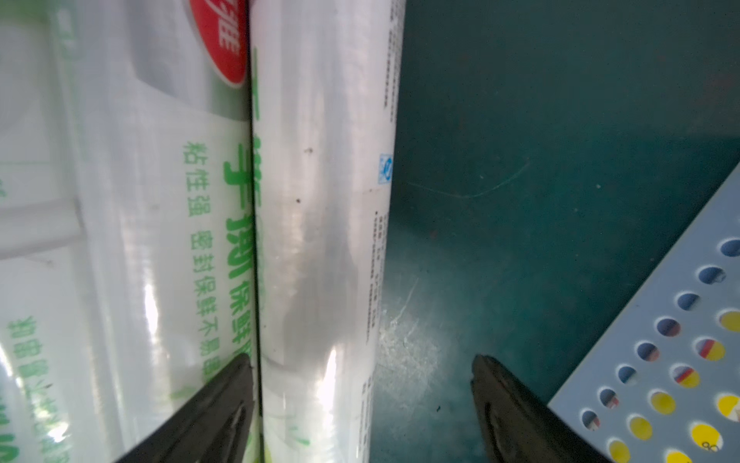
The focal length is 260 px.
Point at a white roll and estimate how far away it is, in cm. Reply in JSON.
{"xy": [325, 45], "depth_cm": 6.6}
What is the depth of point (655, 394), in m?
0.118
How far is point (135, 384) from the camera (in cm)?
8.6
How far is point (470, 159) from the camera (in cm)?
12.2
